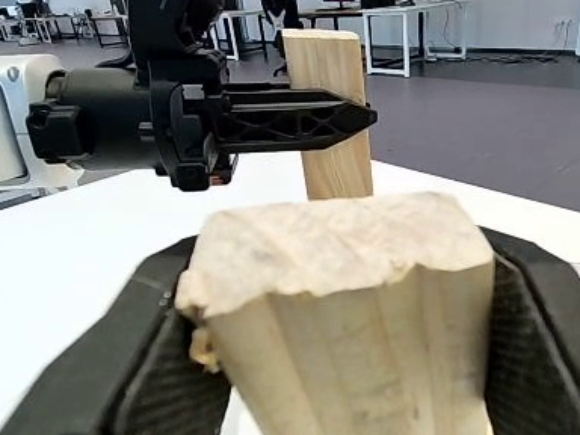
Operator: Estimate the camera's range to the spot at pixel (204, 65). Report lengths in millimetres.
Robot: 211mm
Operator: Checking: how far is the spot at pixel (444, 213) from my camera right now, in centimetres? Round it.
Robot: 8cm
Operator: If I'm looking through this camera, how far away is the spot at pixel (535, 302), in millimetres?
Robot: 63mm
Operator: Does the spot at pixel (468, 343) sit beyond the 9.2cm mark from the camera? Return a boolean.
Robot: False
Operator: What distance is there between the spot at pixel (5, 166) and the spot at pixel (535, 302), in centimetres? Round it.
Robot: 26cm
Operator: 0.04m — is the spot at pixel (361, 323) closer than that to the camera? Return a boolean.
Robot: False
